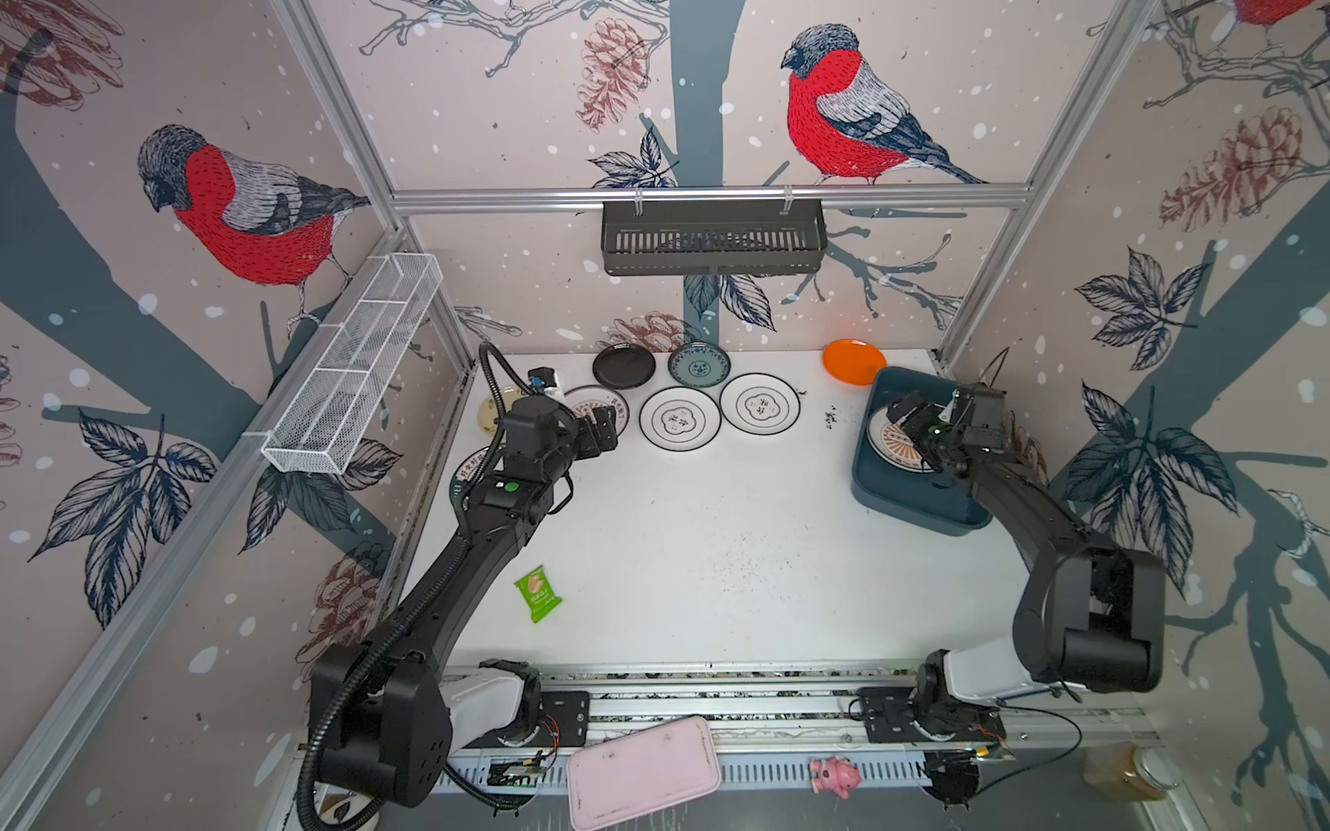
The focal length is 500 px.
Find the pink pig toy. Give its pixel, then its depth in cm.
(839, 775), 67.6 cm
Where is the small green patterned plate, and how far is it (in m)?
(691, 365), 1.202 m
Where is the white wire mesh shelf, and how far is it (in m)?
(316, 434), 0.703 m
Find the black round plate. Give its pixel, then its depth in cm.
(621, 365), 122.2 cm
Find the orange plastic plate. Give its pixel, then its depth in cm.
(855, 362), 120.4 cm
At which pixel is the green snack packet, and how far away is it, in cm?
(535, 587), 86.1 cm
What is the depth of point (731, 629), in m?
0.832
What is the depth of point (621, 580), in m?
0.886
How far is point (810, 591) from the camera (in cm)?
87.3
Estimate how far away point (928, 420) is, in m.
0.818
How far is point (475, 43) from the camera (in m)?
0.778
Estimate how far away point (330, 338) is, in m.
0.759
